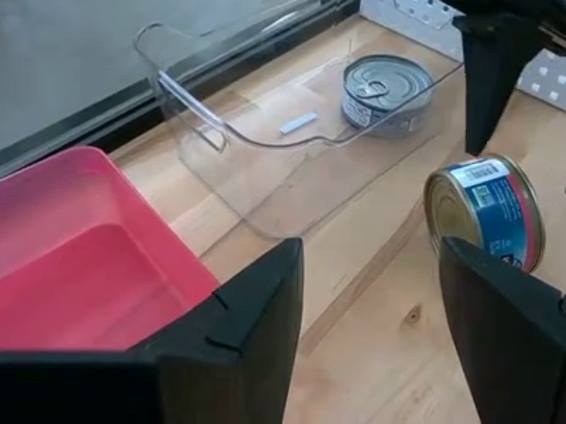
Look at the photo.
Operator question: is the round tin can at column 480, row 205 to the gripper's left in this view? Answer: No.
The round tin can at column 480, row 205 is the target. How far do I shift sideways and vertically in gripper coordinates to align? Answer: Shift 7.7 cm right and 5.5 cm down.
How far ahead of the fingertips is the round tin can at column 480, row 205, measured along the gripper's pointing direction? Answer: 15.4 cm in the pointing direction.
